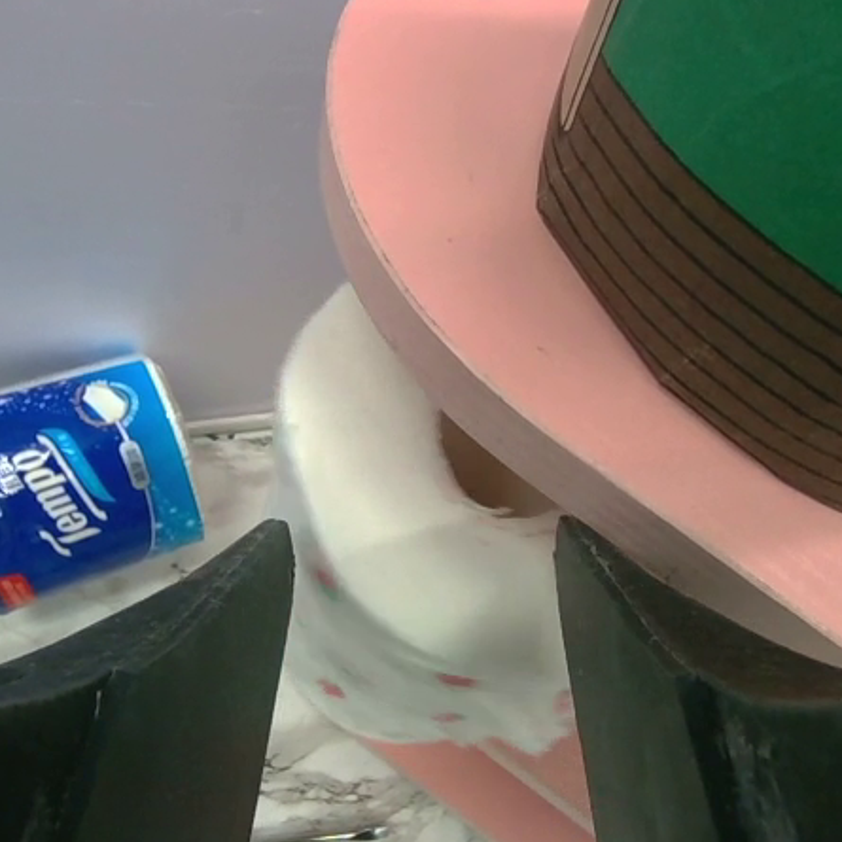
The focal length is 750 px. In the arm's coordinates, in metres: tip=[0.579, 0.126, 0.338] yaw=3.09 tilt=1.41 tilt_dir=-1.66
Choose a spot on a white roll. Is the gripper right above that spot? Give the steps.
White roll: at (422, 617)
Where the gripper would land: (415, 546)
Offset right in the image ≈ 0.002 m
Offset up in the image ≈ -0.014 m
Image right, in the arm's axes = (cos(yaw), sin(yaw)) = (cos(3.09), sin(3.09)) = (-0.999, 0.052)
Image up, in the arm's axes = (-sin(yaw), cos(yaw)) = (-0.052, -0.999)
Move = offset right × image right + offset up × image up = 0.002 × (-0.999, 0.052) + (-0.014) × (-0.052, -0.999) = (-0.001, 0.014) m
New position = tip + move = (0.579, 0.126) + (-0.001, 0.014) = (0.578, 0.140) m
Length of the move = √((-0.001)² + 0.014²) = 0.014 m
Lined up (within 0.02 m)? 0.014 < 0.02, so yes
